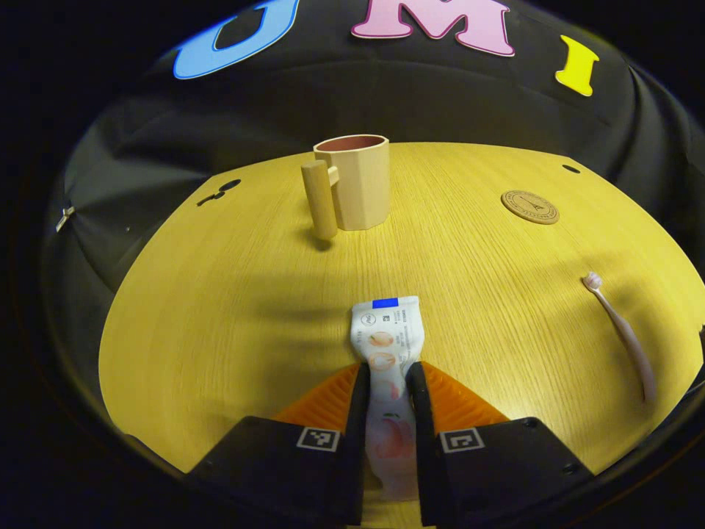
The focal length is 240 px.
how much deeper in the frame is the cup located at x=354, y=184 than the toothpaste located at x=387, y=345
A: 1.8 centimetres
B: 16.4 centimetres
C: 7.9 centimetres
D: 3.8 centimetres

C: 7.9 centimetres

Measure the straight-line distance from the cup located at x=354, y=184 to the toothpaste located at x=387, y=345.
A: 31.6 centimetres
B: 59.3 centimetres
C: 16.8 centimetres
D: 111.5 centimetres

C: 16.8 centimetres

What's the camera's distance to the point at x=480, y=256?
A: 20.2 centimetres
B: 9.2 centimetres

A: 20.2 centimetres

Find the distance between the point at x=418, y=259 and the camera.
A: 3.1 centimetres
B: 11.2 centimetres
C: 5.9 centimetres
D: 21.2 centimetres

D: 21.2 centimetres

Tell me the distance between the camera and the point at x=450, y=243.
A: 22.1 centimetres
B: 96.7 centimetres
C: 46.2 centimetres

A: 22.1 centimetres

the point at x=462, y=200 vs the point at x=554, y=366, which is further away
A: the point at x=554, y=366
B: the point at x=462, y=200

B: the point at x=462, y=200

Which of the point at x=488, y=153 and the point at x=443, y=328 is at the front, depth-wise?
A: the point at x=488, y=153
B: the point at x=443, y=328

B: the point at x=443, y=328

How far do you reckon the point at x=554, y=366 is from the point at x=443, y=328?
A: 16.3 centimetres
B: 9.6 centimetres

B: 9.6 centimetres

